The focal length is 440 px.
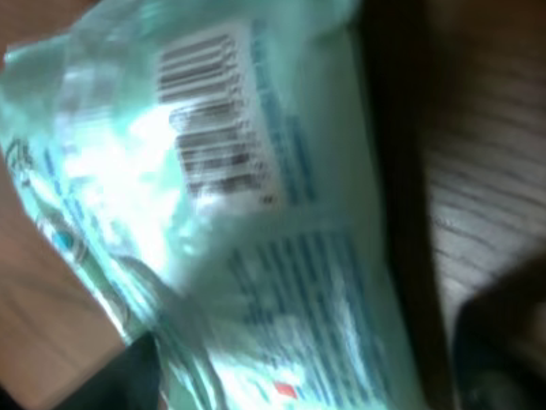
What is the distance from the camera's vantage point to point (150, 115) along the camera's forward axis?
6.7 cm

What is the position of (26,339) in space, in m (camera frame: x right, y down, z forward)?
(-0.141, 0.077, 0.262)

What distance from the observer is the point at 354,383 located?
81mm

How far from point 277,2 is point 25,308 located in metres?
0.23

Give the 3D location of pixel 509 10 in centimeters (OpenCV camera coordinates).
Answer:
(3.4, -2.8, 6.1)

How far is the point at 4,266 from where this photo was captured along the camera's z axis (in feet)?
0.73

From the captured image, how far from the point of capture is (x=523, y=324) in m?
0.08

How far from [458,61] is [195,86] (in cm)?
4.1

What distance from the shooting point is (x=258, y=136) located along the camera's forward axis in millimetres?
63

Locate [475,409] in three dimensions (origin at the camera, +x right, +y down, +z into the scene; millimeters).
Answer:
(37, 37, 79)

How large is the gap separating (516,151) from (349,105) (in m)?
0.03

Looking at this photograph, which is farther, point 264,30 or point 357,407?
point 357,407

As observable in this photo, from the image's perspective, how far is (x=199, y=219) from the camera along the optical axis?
71 millimetres

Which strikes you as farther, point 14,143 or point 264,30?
point 14,143

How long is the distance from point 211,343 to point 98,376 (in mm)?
21

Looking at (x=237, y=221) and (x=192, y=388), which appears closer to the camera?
(x=237, y=221)

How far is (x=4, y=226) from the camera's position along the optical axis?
199mm

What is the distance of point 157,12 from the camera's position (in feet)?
0.24

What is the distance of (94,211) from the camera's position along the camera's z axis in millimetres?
80

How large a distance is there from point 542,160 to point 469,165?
1.1 centimetres

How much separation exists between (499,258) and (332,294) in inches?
1.30
